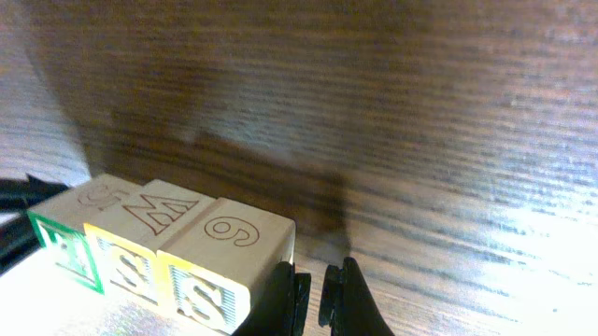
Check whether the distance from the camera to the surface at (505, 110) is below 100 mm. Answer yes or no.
yes
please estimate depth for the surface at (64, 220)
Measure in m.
It's about 0.104 m away.
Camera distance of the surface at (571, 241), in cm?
The depth is 7.3 cm.
